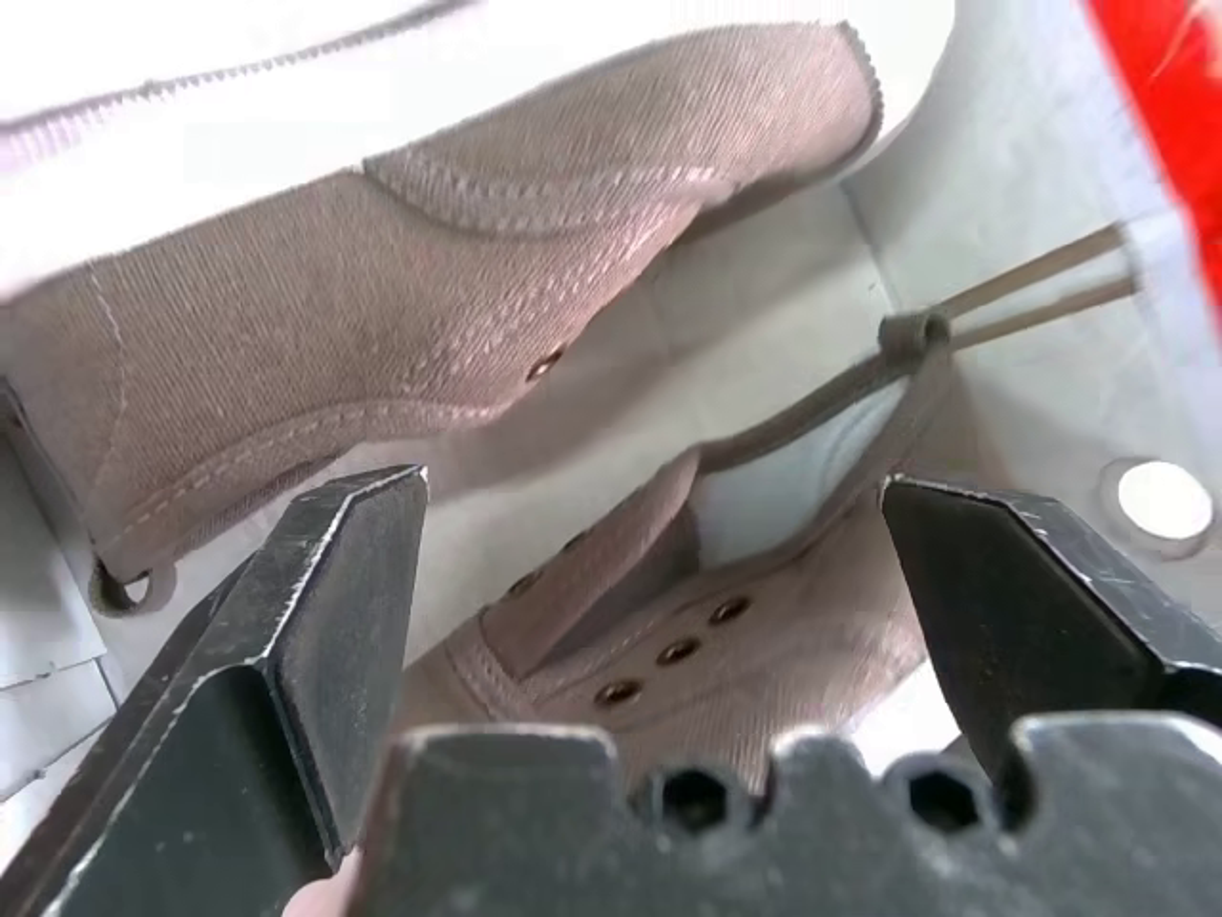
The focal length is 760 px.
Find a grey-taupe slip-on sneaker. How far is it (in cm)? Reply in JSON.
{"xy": [396, 297], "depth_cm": 10.7}
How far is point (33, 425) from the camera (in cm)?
10.2
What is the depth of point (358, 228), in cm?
10.5
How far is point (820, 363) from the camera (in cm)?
19.5
